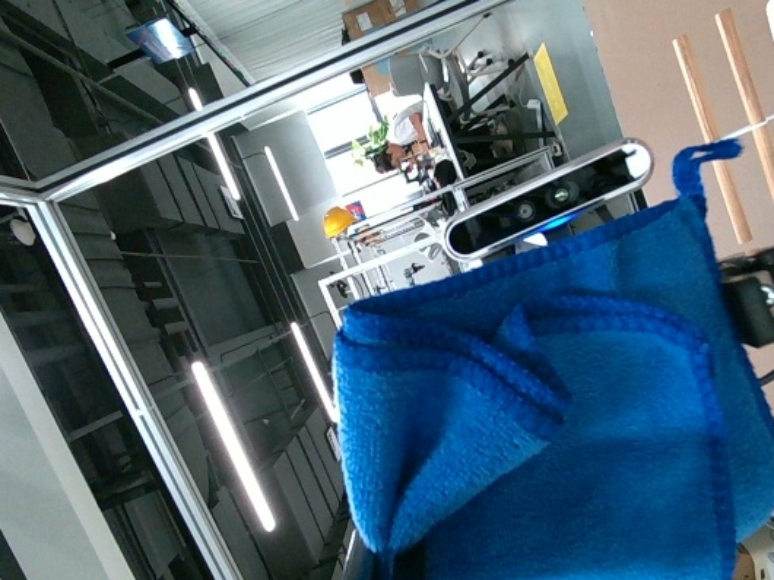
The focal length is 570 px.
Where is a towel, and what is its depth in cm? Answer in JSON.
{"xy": [558, 424], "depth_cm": 13.4}
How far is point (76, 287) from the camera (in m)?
1.17
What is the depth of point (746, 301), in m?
0.15
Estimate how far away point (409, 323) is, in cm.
13.2
